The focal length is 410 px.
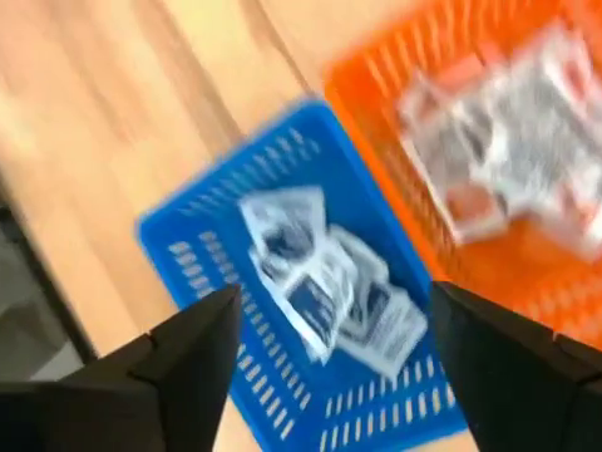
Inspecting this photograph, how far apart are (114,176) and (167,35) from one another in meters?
0.10

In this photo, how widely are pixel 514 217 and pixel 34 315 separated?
13.15 inches

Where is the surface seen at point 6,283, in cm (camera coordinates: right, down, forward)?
(-22.6, 4.4, 30.6)

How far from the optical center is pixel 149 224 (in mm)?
197

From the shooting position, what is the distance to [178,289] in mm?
201

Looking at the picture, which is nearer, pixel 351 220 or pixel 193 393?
pixel 193 393

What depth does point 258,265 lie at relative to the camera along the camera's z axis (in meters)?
0.23

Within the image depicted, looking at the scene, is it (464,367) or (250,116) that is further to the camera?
(250,116)

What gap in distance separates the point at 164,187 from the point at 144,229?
6.5 centimetres

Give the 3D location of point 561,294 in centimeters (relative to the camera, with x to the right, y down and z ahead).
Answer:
(12.3, 3.2, 19.4)

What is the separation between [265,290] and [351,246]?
0.201 feet

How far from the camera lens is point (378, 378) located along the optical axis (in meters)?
0.23

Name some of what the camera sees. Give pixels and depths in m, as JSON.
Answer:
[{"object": "orange basket", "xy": [519, 138], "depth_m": 0.176}]

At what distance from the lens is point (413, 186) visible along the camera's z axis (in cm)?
20.9

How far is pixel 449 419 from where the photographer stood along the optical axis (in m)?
0.17

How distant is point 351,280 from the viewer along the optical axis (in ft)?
0.71

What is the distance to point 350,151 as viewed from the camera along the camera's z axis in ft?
0.54
